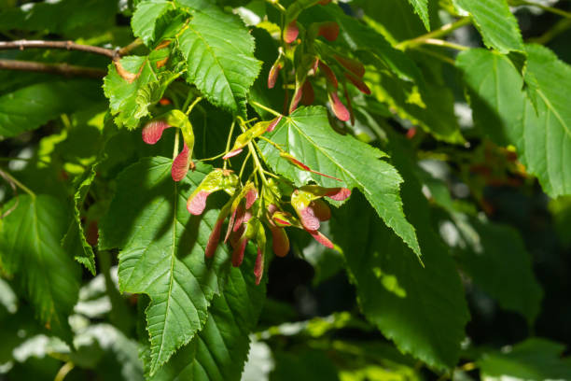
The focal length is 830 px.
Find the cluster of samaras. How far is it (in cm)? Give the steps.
Location: (249, 196)
Edge pixels: (143, 129), (331, 246)
Apparent size = √((331 - 143)² + (246 - 129)²) = 221 px
True size ≈ 7.6 cm
Depth = focal length × true size / apparent size = 830 × 7.6 / 221 = 28.5 cm
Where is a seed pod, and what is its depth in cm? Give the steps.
Location: (210, 188)
Edge pixels: (187, 208), (230, 173)
Apparent size = √((230 - 187)² + (208 - 173)²) = 55 px
True size ≈ 1.9 cm
Depth = focal length × true size / apparent size = 830 × 1.9 / 55 = 28.7 cm
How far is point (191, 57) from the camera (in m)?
0.28
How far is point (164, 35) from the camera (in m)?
0.29
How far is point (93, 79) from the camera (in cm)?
39.7
